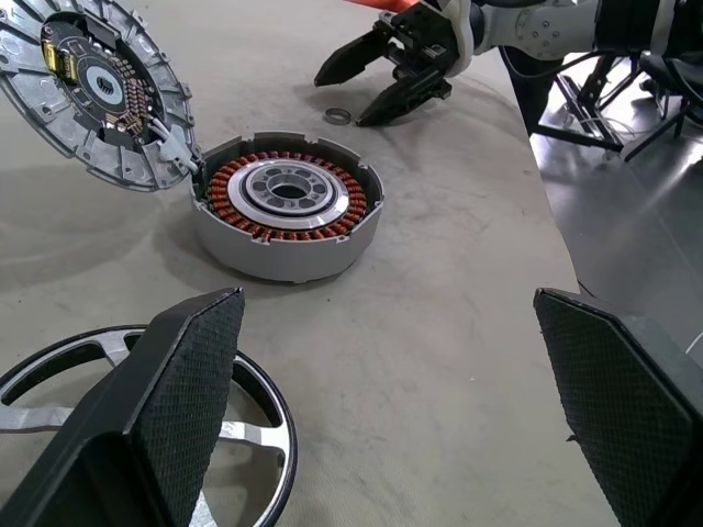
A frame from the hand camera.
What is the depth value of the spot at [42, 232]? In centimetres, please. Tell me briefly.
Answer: About 20.7cm.
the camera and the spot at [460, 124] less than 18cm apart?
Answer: No
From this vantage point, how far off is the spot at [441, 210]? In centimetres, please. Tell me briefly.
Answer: That's 27.7cm.
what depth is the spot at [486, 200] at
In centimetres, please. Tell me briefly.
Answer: About 29.5cm.
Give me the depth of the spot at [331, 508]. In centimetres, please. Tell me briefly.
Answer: Estimated at 14.1cm.
